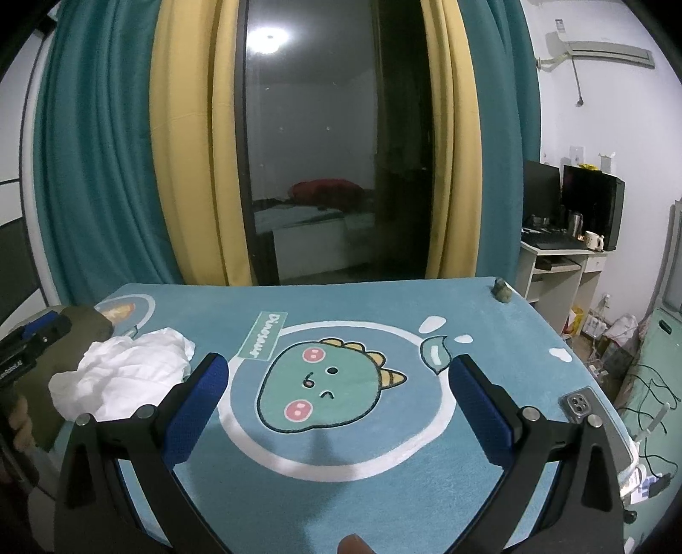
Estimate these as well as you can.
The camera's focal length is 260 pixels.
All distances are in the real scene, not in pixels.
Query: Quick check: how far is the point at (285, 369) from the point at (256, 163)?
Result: ~72.1 cm
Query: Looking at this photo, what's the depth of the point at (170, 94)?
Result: ~44.1 cm
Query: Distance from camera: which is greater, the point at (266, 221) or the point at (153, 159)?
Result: the point at (266, 221)
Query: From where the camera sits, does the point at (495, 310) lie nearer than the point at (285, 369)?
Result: no
